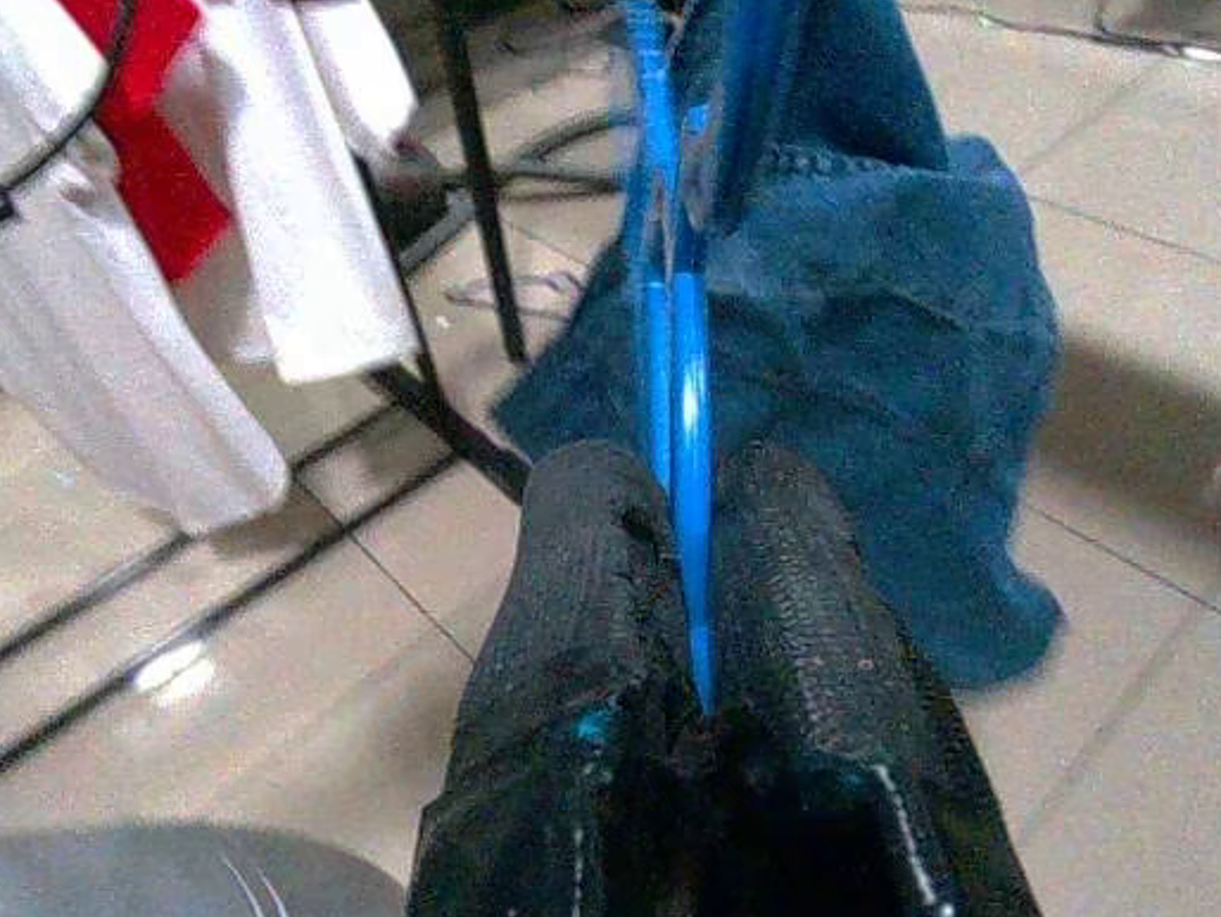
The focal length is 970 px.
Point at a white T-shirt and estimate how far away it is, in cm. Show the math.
Location: (293, 79)
Endpoints: (177, 126), (413, 106)
Apparent size = √((413 - 177)² + (126 - 106)²) = 237 px
Real size ≈ 19.3 cm
Distance from the camera = focal length · real size / apparent size = 970 · 19.3 / 237 = 79.0 cm
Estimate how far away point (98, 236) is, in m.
0.757
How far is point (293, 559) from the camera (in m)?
1.103
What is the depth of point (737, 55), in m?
0.061
